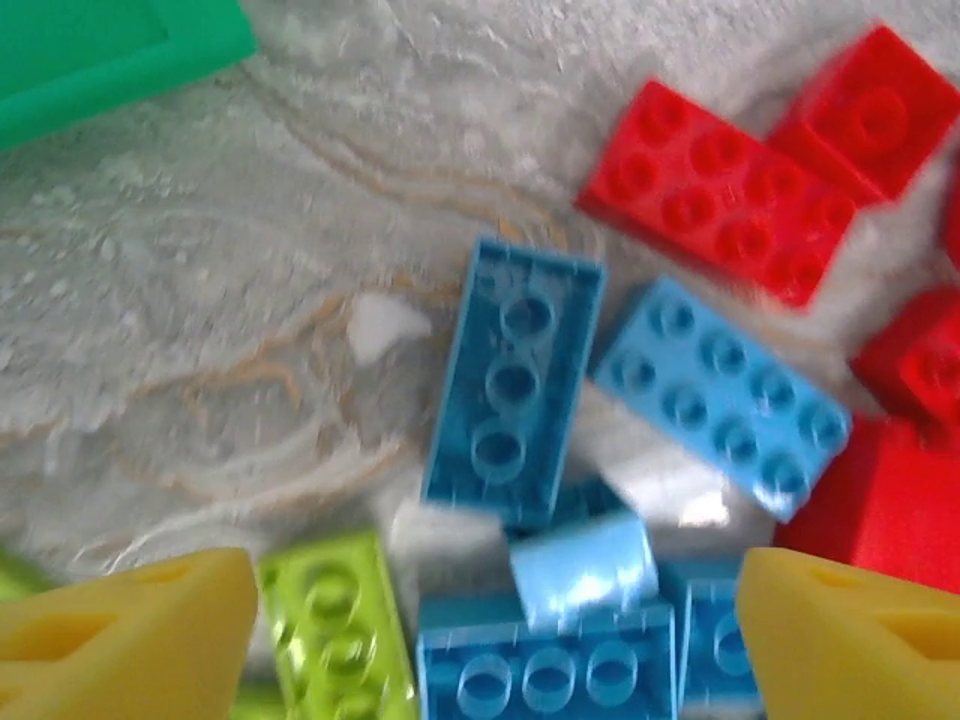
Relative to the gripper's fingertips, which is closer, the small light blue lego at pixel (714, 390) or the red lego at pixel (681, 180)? The small light blue lego
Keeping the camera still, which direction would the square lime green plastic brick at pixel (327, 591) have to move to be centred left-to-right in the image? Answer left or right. Right
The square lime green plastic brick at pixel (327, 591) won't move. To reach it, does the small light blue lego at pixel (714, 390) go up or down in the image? Down
